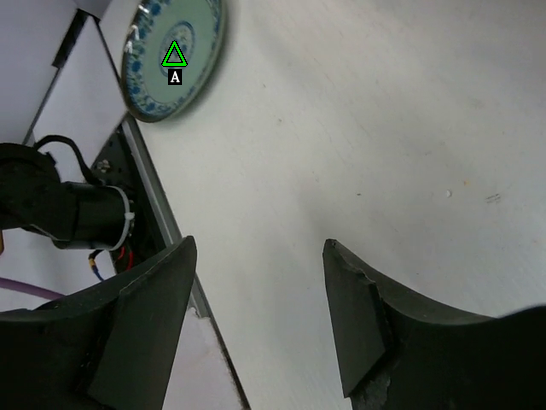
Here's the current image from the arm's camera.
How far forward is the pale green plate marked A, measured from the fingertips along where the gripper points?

23.6 cm

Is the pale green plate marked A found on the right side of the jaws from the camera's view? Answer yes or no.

no

